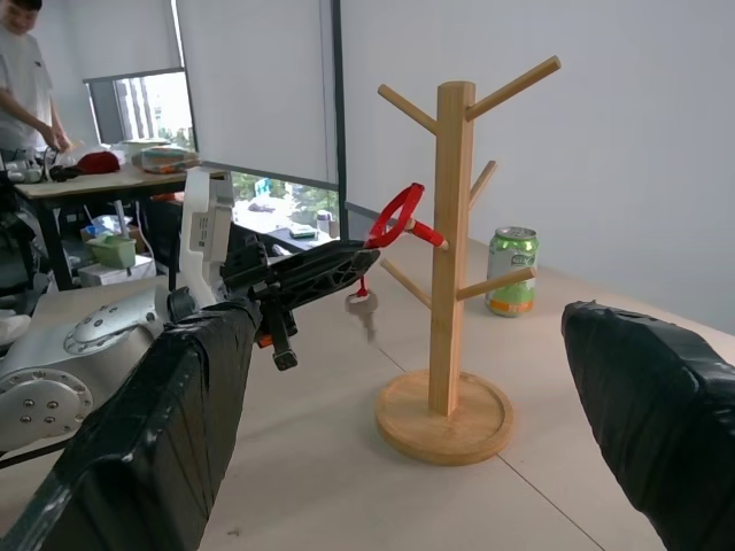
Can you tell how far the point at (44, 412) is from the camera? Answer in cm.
roughly 25 cm

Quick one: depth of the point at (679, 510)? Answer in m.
roughly 0.07 m

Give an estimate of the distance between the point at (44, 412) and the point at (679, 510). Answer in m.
roughly 0.30 m

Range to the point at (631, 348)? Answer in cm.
roughly 8 cm

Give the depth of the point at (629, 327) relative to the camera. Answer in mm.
roughly 79 mm

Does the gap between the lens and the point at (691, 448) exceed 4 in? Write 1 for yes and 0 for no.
0

